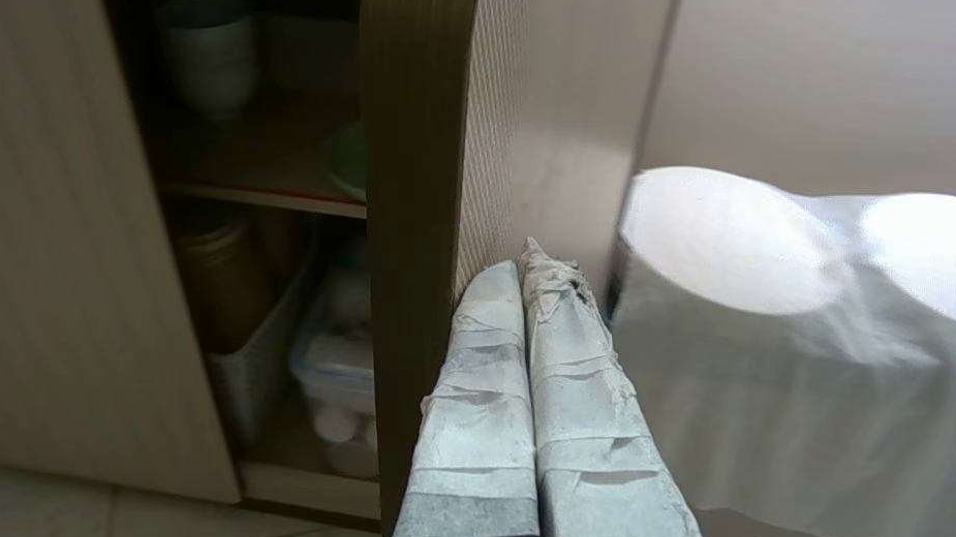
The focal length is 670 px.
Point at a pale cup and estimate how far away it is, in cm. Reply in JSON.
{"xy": [208, 49], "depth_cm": 74.1}
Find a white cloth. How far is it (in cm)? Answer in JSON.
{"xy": [856, 372], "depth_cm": 63.5}
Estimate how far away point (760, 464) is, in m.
0.735
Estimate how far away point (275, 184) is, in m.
0.732
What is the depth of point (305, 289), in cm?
100.4
